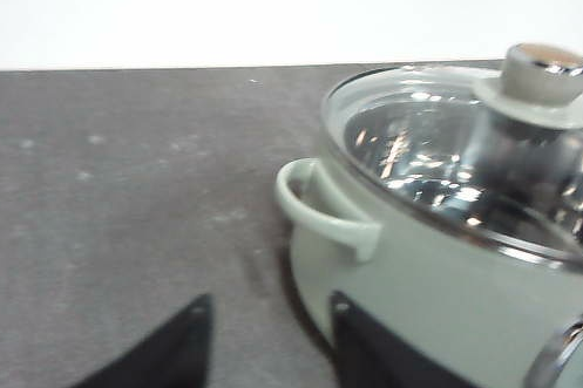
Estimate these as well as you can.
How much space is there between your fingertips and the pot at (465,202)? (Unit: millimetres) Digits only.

339

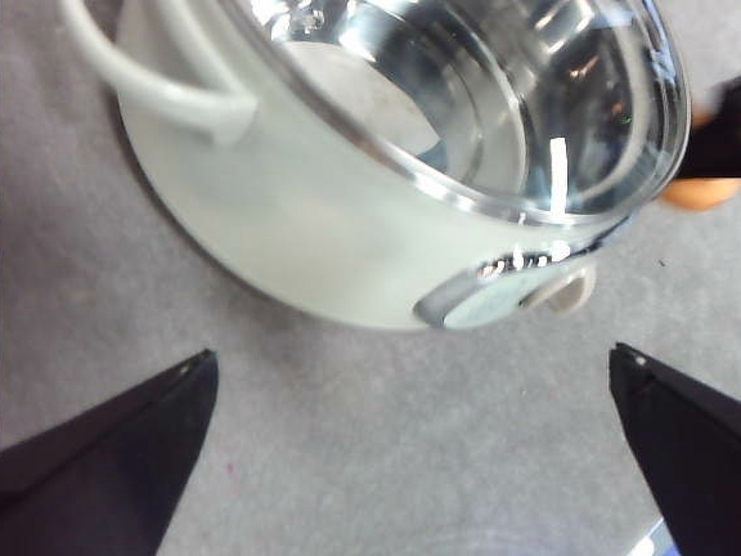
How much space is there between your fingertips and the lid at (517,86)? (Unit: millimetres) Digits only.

268

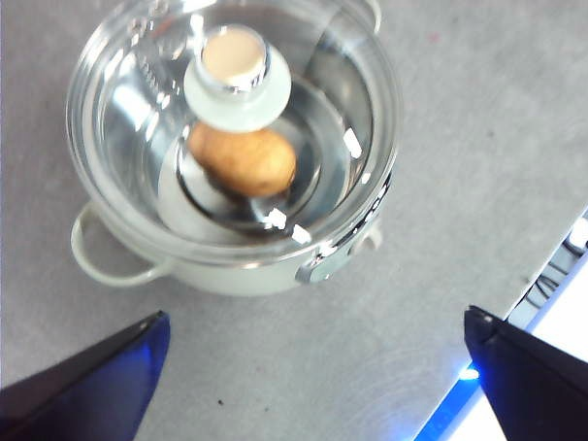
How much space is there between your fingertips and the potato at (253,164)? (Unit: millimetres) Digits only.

233

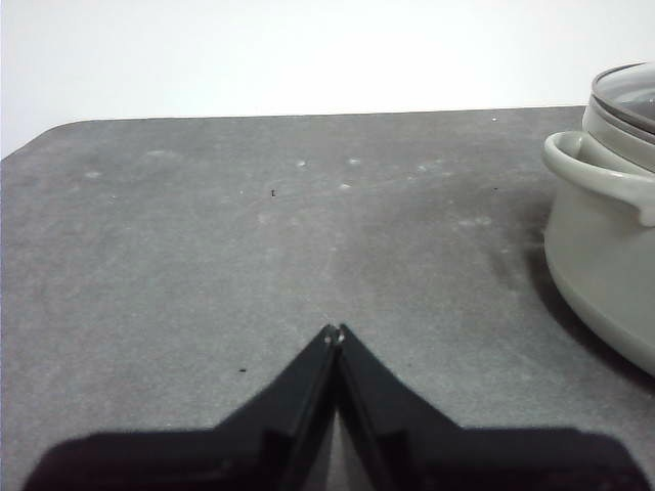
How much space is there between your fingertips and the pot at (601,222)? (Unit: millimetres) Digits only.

193

